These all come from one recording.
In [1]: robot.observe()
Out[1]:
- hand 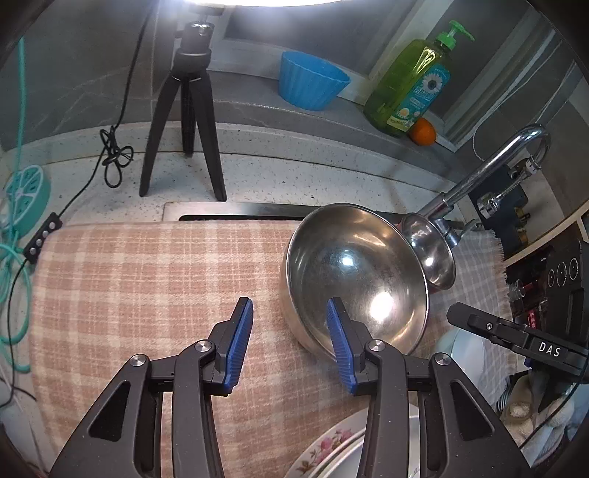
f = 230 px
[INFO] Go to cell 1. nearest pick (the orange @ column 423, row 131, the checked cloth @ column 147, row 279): the checked cloth
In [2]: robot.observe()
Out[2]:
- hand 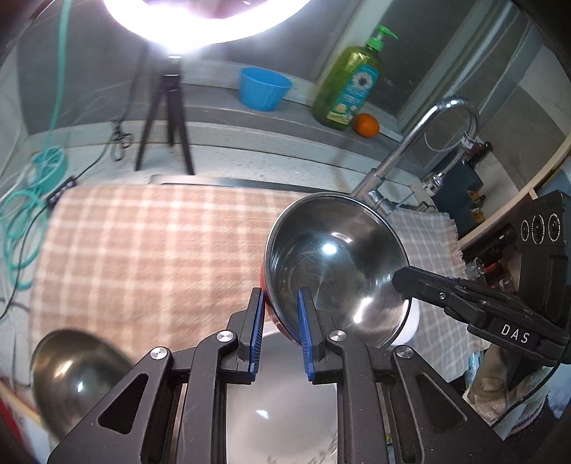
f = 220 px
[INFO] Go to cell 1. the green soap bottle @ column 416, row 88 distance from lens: 26.2 centimeters
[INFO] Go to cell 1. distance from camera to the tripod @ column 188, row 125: 22.3 centimeters
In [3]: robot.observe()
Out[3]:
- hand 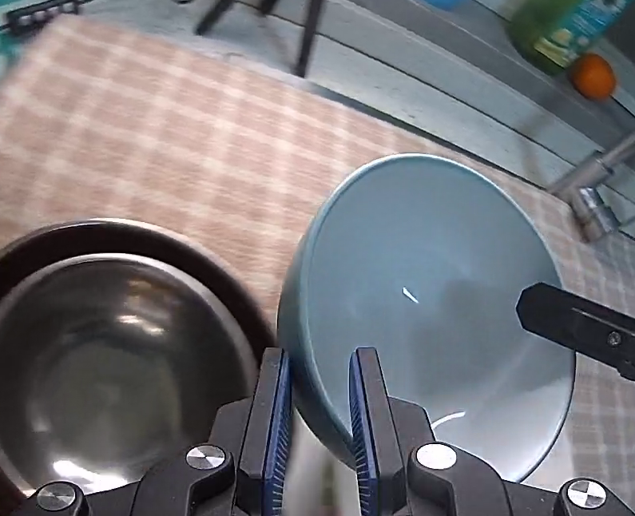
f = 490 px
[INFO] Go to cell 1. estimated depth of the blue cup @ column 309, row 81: 24.7 centimeters
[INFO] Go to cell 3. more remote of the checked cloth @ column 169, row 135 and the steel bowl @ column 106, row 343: the checked cloth
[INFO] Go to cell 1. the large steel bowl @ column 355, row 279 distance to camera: 21.6 centimeters
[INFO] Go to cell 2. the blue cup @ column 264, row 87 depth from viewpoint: 33.2 centimeters
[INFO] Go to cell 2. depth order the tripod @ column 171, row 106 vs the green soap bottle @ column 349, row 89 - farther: the green soap bottle
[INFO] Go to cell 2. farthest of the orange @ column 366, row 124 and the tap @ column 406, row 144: the orange
